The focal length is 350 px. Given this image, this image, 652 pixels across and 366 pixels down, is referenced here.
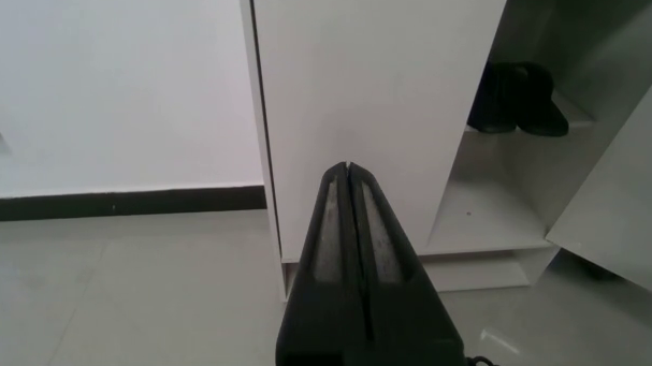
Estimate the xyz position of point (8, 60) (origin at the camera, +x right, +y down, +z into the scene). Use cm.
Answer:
(-59.5, -22.9, 65.0)

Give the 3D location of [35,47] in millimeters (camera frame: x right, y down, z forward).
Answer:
(-533, -248, 639)

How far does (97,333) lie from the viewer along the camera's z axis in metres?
0.697

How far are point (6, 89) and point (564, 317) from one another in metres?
1.233

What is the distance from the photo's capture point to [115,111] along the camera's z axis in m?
0.731

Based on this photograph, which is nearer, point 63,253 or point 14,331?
point 14,331

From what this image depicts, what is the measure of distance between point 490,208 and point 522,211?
2.65 inches

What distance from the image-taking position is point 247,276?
31.32 inches

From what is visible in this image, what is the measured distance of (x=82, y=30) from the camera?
2.056 feet

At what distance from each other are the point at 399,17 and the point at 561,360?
0.720 m

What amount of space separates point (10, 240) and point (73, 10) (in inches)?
24.32

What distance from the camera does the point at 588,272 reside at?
833 millimetres

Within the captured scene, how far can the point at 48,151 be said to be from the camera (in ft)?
2.562

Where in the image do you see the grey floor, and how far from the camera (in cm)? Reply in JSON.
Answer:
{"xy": [138, 282], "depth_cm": 77.8}

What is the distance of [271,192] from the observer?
19.36 inches

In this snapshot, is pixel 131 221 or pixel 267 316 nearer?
pixel 267 316

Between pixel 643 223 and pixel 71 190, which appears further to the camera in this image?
pixel 71 190

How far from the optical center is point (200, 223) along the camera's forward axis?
2.949ft
